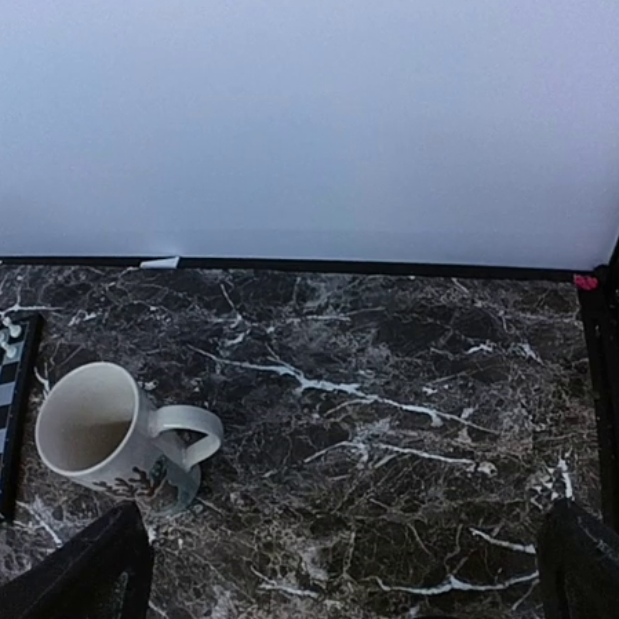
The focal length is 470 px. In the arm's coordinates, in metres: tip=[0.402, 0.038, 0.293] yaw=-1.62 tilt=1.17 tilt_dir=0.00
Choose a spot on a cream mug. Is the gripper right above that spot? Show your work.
Cream mug: at (94, 425)
Going straight down, the gripper lands at: (387, 607)
Error right in the image ~ -0.228 m
Error up in the image ~ 0.121 m
Image right, in the arm's axes = (cos(yaw), sin(yaw)) = (cos(-1.62), sin(-1.62)) = (-0.049, -0.999)
Image up, in the arm's axes = (-sin(yaw), cos(yaw)) = (0.999, -0.049)
Move = error right * image right + error up * image up = -0.228 * (-0.049, -0.999) + 0.121 * (0.999, -0.049) = (0.132, 0.222) m
Goal = tip + move = (0.402, 0.038) + (0.132, 0.222) = (0.534, 0.260) m
Distance to move = sqrt(0.132**2 + 0.222**2) = 0.258 m
Lined up (within 0.02 m)? 0.258 >= 0.02, so no
